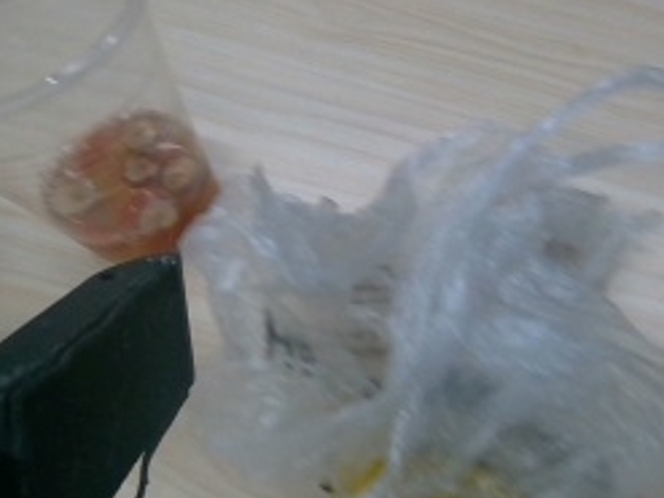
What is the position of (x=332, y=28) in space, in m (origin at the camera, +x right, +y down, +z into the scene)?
(0.001, -0.097, 0.256)

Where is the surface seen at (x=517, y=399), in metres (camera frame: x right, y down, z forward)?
(0.045, 0.037, 0.138)

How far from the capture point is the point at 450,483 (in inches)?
5.43

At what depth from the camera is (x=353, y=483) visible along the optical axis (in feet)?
0.491

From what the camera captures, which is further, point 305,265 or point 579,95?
point 579,95

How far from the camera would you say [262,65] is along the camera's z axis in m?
0.251

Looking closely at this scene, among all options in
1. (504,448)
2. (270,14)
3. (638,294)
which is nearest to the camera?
(504,448)

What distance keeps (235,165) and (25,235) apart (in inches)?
3.07

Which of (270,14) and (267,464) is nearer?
(267,464)

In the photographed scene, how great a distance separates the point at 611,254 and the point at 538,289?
6.4cm

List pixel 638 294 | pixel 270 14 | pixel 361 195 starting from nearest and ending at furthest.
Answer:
1. pixel 638 294
2. pixel 361 195
3. pixel 270 14

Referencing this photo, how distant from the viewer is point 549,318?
14.3 centimetres

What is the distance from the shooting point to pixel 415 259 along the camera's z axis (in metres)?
0.156

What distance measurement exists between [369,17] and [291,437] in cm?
18.7

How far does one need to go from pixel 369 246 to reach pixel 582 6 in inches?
6.83

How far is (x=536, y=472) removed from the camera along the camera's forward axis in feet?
0.432

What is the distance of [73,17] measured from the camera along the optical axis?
0.602 ft

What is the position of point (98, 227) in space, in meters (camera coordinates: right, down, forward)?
(-0.069, -0.007, 0.187)

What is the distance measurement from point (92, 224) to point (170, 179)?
2.6 centimetres

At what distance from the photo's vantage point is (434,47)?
0.245 meters

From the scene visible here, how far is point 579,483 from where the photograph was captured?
12.8cm

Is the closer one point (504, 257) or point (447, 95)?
point (504, 257)

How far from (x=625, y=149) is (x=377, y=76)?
10.4cm
